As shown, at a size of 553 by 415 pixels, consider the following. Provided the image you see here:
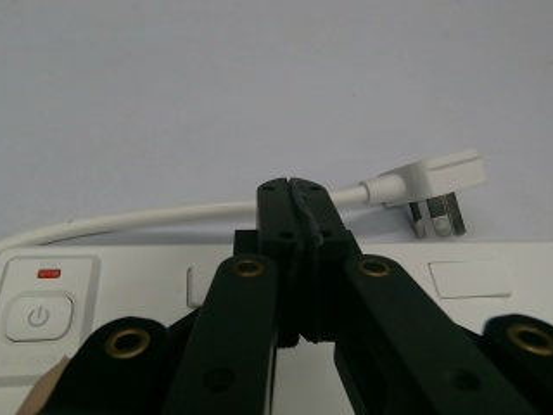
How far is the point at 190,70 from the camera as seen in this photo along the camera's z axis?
214mm

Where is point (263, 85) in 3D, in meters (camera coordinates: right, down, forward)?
(-0.008, -0.071, 0.217)

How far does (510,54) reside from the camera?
0.273 metres

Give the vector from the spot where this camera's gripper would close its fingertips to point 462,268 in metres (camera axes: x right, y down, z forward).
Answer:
(0.064, 0.017, 0.030)

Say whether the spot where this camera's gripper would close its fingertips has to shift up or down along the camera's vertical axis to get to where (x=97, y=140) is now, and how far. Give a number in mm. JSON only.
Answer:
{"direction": "up", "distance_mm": 39}

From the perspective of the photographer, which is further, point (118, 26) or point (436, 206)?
point (118, 26)

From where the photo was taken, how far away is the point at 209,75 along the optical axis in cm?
21.4

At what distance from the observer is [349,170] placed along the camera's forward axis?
19.4 centimetres

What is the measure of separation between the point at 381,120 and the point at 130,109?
138 mm

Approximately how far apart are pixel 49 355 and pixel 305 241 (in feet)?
0.267

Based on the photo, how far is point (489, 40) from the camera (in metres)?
0.280

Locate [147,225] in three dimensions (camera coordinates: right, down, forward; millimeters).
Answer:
(-52, 7, 149)

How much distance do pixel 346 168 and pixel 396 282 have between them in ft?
0.423

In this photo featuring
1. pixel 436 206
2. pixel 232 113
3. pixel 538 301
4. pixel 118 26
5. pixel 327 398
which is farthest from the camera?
pixel 118 26

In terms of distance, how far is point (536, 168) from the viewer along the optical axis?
21.6 centimetres

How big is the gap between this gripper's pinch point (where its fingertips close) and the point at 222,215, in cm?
4.8

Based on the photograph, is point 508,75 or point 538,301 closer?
point 538,301

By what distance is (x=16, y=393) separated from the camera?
0.098 metres

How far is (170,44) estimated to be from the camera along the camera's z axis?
223 millimetres

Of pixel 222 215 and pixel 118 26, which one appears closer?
pixel 222 215

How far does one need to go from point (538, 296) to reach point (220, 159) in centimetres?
14.4

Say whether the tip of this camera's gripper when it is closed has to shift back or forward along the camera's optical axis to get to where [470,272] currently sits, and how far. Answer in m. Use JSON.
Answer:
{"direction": "forward", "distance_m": 0.030}

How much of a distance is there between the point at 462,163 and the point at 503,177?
68mm

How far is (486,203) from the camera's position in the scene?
0.196 meters

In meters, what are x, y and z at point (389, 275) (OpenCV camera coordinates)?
(0.022, 0.013, 0.073)

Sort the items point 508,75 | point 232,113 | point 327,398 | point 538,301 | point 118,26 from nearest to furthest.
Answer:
1. point 327,398
2. point 538,301
3. point 232,113
4. point 118,26
5. point 508,75
